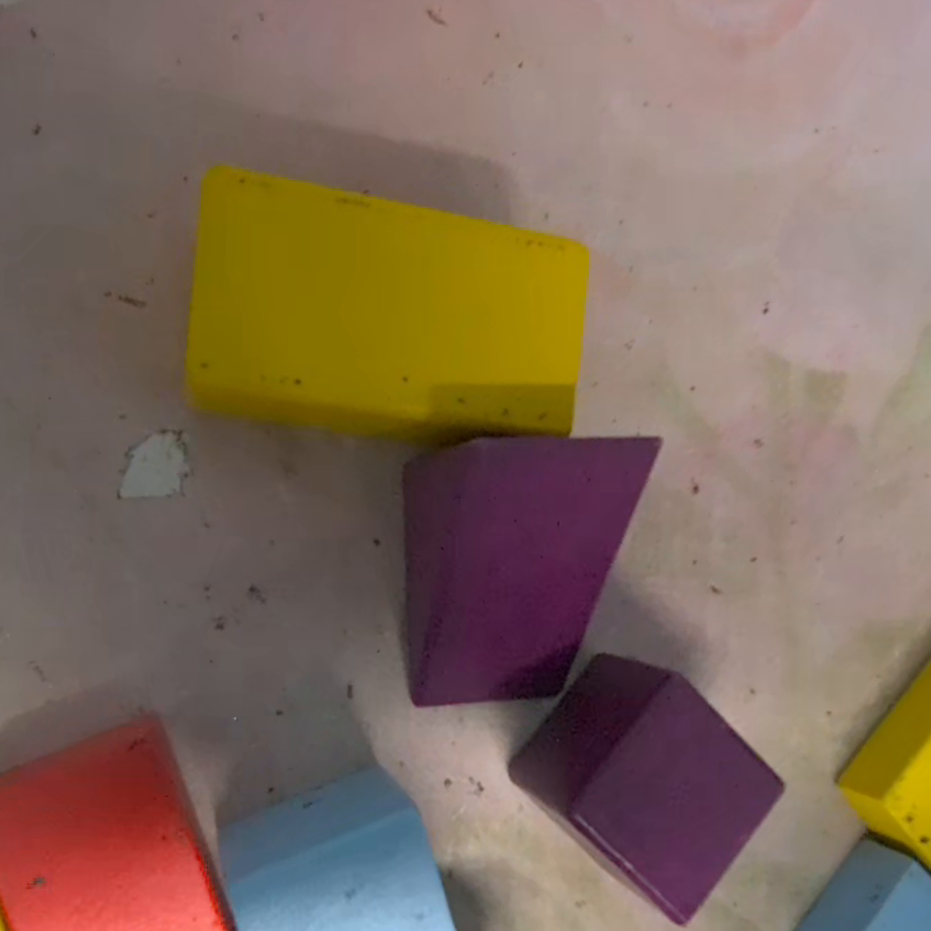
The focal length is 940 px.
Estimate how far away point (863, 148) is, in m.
0.183
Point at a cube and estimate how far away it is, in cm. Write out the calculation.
Location: (638, 766)
Opposite edges: (592, 850), (708, 705)
Apparent span = √((708 − 592)² + (850 − 705)²) = 186 px
Actual span ≈ 2.8 cm
Distance from the camera = focal length × actual span / apparent span = 940 × 2.8 / 186 = 14.2 cm
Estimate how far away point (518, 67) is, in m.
0.162
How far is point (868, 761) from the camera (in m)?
0.185
